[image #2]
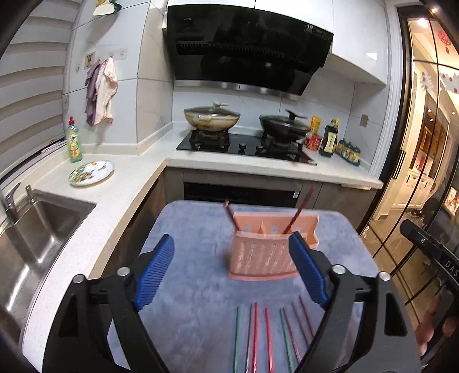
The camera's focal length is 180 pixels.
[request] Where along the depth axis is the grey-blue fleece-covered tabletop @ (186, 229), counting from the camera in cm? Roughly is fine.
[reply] around 48 cm
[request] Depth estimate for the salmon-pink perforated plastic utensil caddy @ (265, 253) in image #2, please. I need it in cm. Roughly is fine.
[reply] around 31 cm
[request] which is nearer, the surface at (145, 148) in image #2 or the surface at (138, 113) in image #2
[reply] the surface at (138, 113) in image #2
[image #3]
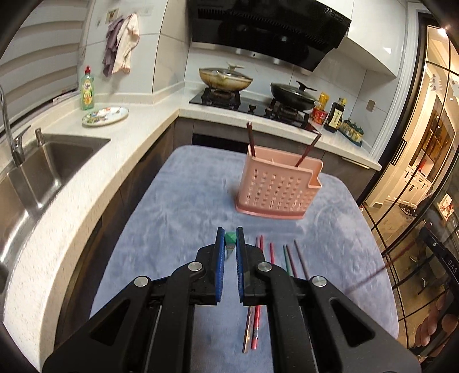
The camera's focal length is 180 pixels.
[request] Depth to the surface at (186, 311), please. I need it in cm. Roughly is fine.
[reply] around 5 cm
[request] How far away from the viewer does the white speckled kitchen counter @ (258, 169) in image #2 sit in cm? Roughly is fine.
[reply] around 78 cm
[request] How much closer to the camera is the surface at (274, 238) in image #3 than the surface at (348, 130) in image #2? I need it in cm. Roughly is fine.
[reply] 84 cm
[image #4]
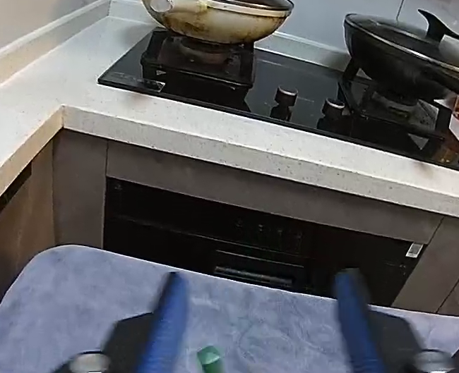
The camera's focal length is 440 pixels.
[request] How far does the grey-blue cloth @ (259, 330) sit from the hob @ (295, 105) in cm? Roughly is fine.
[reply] around 49 cm
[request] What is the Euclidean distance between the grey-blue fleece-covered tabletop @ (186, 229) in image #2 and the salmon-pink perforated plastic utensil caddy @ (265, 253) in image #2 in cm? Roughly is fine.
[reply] around 25 cm
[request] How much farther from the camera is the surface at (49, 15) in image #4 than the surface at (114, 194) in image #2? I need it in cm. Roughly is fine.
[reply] 31 cm
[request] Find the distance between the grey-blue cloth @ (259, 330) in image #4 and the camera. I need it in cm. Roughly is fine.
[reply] around 44 cm
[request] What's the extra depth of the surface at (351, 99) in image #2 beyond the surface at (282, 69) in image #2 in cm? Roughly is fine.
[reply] around 20 cm
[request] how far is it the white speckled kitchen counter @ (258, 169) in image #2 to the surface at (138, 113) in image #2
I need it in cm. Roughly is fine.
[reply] around 60 cm
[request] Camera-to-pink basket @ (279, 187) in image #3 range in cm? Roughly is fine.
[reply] around 36 cm
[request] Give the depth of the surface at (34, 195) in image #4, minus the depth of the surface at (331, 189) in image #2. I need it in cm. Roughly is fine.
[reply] -22 cm
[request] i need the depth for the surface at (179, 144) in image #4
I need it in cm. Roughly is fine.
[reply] around 65 cm
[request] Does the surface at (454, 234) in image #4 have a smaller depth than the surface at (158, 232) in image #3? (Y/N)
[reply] N
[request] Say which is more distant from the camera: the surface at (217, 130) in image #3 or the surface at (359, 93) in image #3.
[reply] the surface at (359, 93) in image #3
